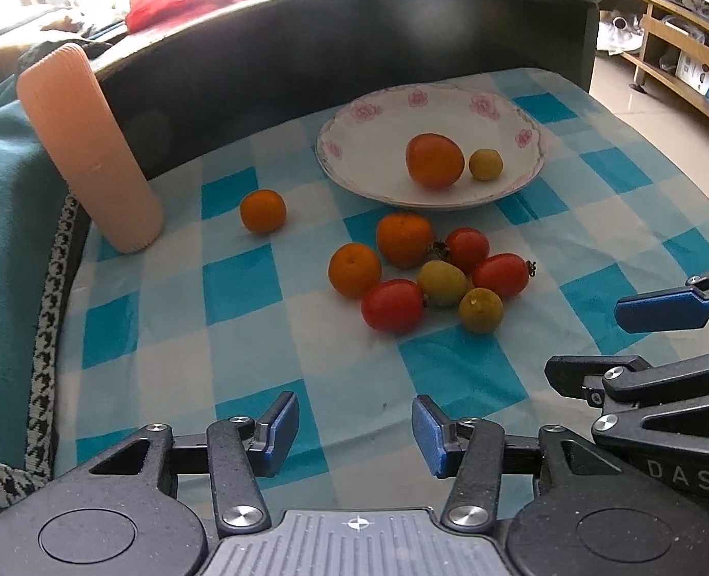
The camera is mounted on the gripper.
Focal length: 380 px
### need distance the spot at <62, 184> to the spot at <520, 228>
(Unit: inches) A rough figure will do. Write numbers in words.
Sixteen inches.

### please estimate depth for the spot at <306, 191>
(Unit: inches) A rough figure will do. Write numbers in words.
Twelve inches.

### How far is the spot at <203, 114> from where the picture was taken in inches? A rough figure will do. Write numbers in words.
Thirteen inches.

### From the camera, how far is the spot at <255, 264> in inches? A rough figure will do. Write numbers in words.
Ten inches.

